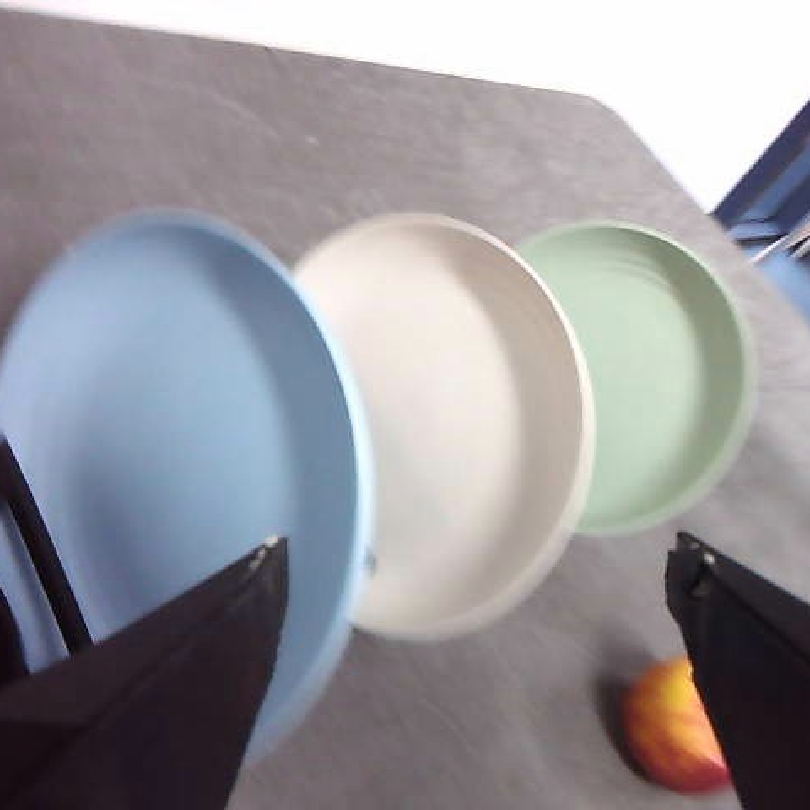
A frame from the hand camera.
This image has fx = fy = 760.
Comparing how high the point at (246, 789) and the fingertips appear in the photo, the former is lower.
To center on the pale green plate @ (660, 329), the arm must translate right.
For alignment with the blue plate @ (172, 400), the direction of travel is left.
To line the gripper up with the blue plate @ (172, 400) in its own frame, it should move 12 cm to the left and 3 cm down.
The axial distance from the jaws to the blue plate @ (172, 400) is 17 cm.
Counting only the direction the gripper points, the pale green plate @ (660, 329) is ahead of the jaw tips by 36 cm.
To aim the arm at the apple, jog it 10 cm to the right and 25 cm down.
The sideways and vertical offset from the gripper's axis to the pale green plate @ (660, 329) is 12 cm to the right and 5 cm down.
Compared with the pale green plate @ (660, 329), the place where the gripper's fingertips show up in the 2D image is lower.
